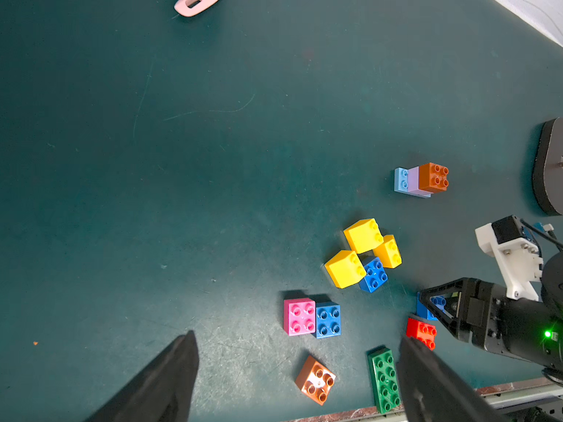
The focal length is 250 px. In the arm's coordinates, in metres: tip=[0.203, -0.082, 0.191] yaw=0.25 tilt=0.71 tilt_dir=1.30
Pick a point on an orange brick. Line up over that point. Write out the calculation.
Orange brick: at (315, 380)
Going straight down, the gripper lands at: (233, 288)
Error right in the image ~ 0.087 m
Error up in the image ~ -0.095 m
Image right, in the arm's axes = (cos(yaw), sin(yaw)) = (cos(0.25), sin(0.25)) = (0.969, 0.247)
Image up, in the arm's axes = (-sin(yaw), cos(yaw)) = (-0.247, 0.969)
Move = error right * image right + error up * image up = 0.087 * (0.969, 0.247) + (-0.095) * (-0.247, 0.969) = (0.108, -0.071) m
Goal = tip + move = (0.203, -0.082) + (0.108, -0.071) = (0.311, -0.153) m
Distance to move = sqrt(0.108**2 + (-0.071)**2) = 0.129 m
Lined up to begin with (within 0.02 m)? 0.129 >= 0.02, so no
